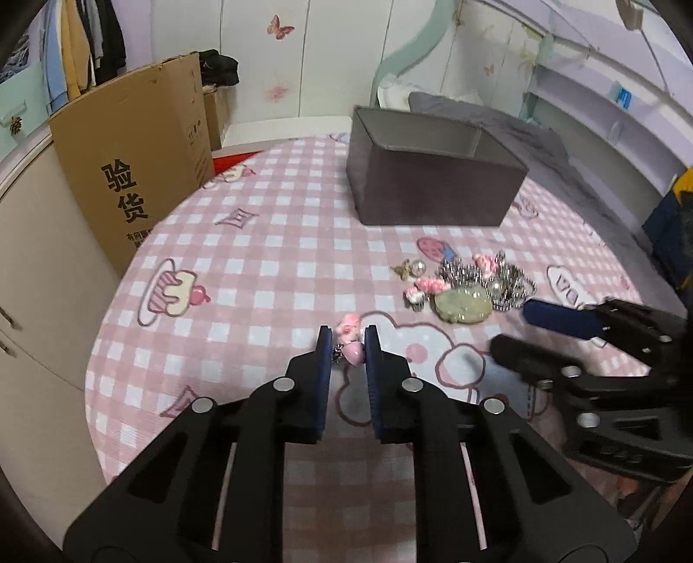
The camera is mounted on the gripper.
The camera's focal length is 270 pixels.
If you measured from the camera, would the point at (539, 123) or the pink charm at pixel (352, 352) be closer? The pink charm at pixel (352, 352)
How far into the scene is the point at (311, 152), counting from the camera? 27.5 centimetres
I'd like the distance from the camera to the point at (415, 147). 24.8 centimetres
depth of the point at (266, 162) 25.4 centimetres
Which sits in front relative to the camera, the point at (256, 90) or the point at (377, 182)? The point at (377, 182)
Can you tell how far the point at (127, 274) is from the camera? 14.8 centimetres
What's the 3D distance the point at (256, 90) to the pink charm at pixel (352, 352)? 133.7 centimetres
